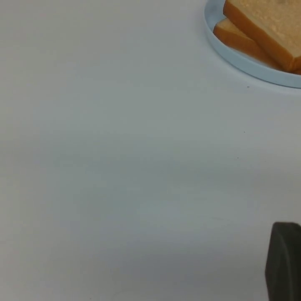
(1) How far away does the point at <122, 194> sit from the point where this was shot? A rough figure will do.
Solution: 10 inches.
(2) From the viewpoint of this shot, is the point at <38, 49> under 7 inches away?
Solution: No.
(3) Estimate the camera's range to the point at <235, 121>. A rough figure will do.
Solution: 13 inches.
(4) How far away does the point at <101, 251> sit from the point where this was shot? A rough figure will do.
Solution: 9 inches.
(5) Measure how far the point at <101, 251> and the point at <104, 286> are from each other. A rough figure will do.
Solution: 1 inch.
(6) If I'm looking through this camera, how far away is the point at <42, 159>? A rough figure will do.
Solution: 11 inches.
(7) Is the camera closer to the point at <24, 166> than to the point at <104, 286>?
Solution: No.
